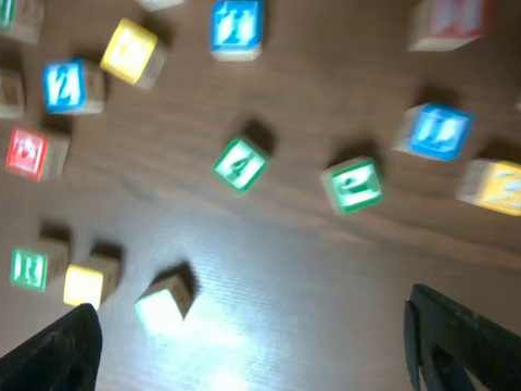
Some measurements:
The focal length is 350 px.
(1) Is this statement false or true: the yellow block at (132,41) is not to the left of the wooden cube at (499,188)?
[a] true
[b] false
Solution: [b] false
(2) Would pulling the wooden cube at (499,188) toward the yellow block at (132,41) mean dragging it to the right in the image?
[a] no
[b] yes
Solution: [a] no
